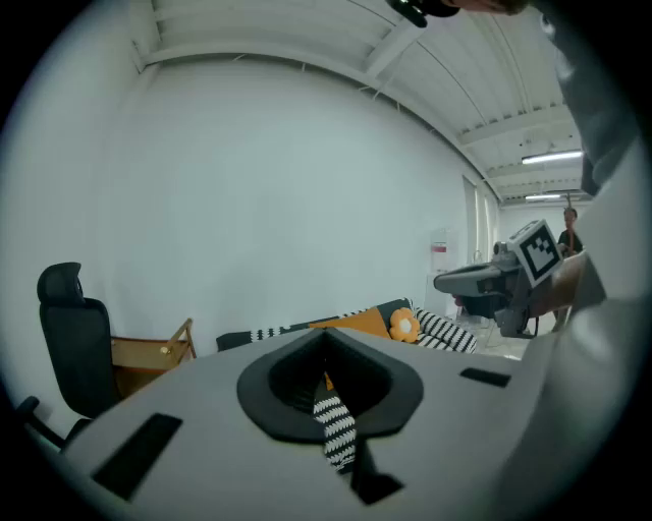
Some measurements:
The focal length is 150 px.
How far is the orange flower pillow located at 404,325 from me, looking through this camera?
Roughly 116.0 cm.
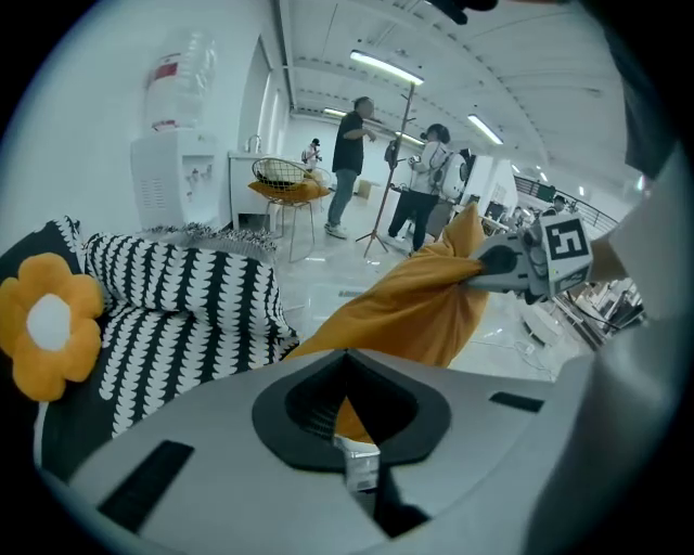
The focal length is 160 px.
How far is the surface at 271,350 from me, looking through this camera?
Roughly 33.5 cm.
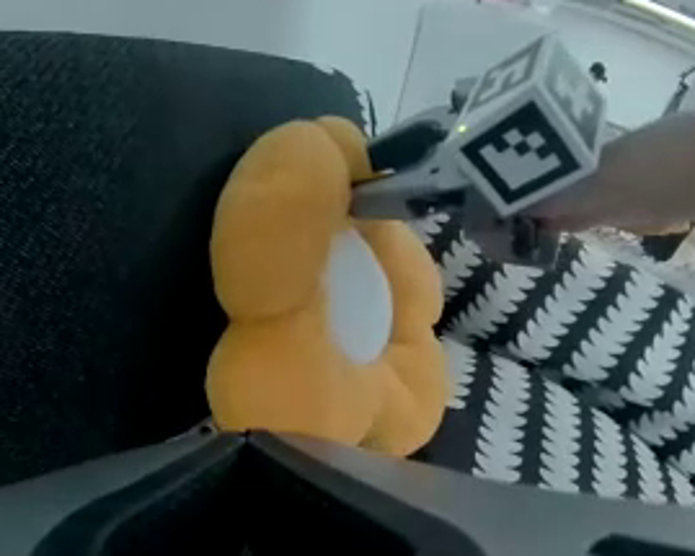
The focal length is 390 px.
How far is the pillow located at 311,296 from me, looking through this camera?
Roughly 25.0 cm.
